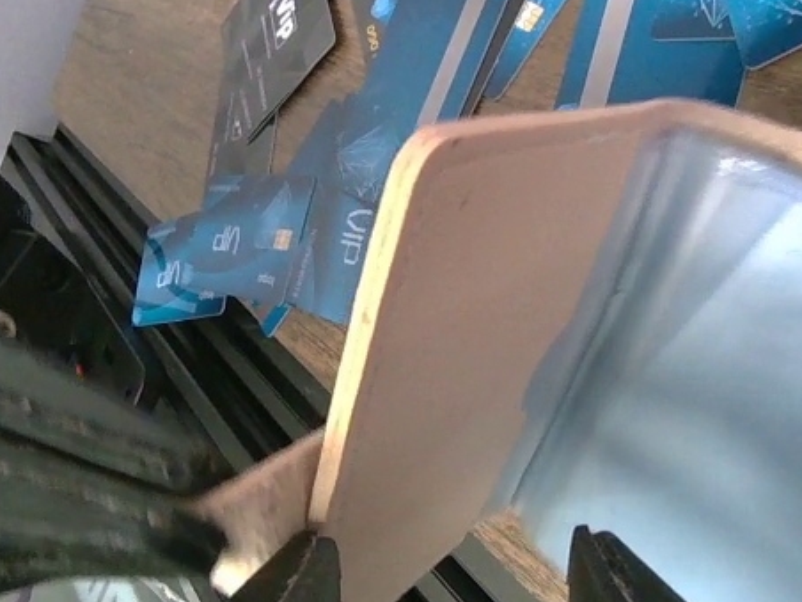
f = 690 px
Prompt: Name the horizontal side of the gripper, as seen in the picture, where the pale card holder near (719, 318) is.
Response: right

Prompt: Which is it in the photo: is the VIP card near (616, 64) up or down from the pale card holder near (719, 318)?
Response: up

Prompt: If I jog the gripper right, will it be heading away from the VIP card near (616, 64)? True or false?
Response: false

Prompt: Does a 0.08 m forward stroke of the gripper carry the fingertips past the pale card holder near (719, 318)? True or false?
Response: true

